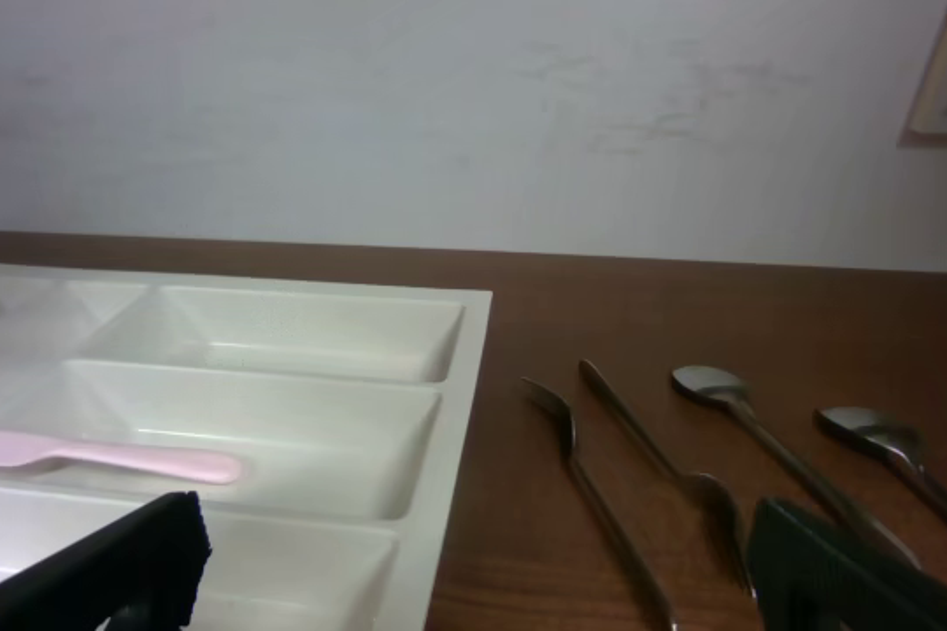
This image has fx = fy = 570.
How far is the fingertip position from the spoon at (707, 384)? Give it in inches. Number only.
13.9
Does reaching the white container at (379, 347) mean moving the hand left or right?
left
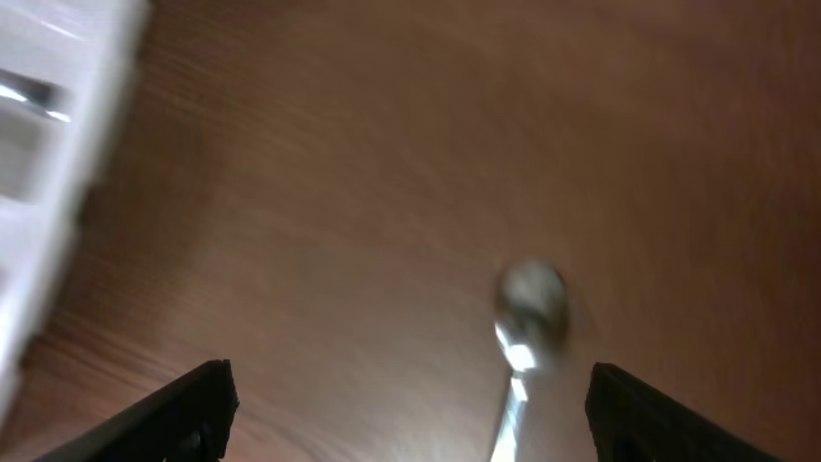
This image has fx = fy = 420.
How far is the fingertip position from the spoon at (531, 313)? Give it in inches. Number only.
7.1
